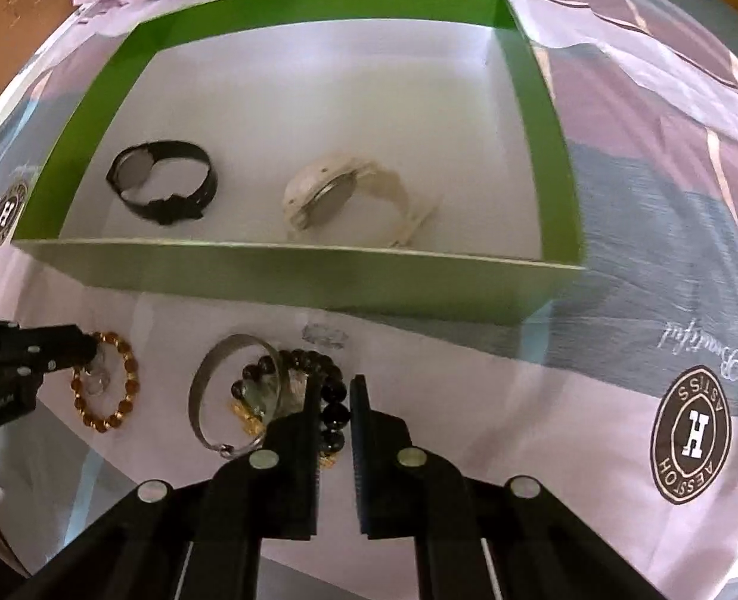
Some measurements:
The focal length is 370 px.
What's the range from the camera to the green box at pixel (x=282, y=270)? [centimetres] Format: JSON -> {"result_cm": 13.2}
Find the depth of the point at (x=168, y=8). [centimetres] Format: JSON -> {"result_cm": 32.1}
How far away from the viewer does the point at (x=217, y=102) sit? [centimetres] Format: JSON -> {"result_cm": 23.5}
